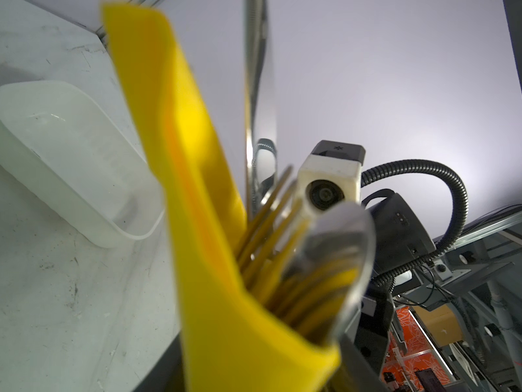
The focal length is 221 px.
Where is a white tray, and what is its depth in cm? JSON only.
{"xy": [58, 136], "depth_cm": 36.6}
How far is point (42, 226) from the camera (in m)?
0.291
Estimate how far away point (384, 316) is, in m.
0.153
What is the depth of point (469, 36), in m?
0.569
